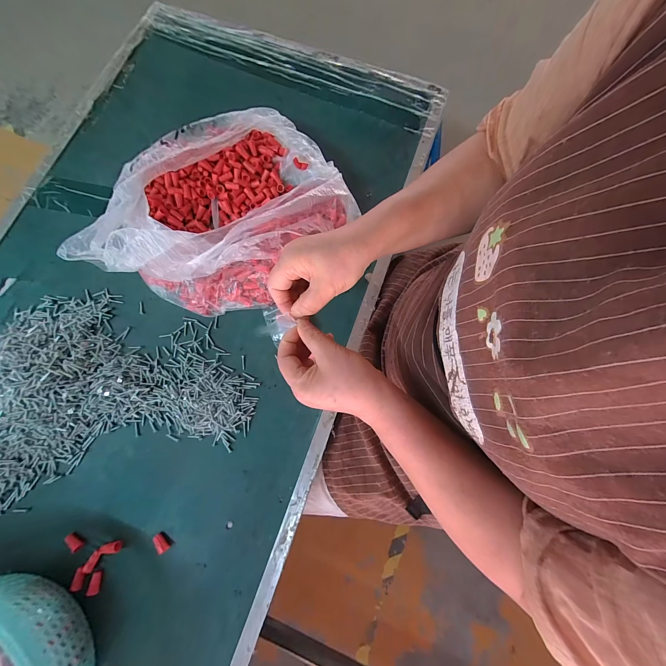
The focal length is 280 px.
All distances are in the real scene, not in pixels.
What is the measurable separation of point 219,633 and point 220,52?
92.2cm

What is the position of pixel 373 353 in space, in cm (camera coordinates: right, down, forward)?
(5.8, 3.0, 40.8)

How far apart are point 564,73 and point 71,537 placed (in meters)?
0.67

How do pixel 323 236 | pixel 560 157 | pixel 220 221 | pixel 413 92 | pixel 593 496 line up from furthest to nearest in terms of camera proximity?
pixel 413 92 > pixel 220 221 > pixel 323 236 > pixel 560 157 > pixel 593 496

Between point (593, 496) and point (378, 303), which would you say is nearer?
point (593, 496)

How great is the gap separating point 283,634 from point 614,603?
109.1 centimetres

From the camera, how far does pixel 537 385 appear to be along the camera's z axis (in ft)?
0.48

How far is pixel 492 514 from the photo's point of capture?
0.781 ft

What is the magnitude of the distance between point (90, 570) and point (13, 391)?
0.24m

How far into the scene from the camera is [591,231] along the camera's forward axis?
0.15 meters

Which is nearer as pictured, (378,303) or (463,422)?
(463,422)

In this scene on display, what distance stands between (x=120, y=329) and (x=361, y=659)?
1178 millimetres

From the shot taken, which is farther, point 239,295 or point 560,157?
point 239,295

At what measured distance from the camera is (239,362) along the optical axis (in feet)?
1.36

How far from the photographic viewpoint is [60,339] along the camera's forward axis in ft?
1.32

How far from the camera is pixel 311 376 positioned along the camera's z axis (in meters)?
0.27

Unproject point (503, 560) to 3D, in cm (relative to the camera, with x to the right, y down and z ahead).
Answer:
(14.1, 18.8, 23.4)

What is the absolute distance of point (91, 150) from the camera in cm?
48.7

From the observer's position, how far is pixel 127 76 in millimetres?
520

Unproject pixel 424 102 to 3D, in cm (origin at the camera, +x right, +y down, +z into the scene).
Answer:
(16.9, -42.6, 52.4)

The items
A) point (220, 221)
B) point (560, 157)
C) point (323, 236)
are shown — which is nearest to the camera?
point (560, 157)

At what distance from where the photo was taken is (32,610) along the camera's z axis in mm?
293

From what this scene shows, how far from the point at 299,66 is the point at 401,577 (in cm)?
152.9
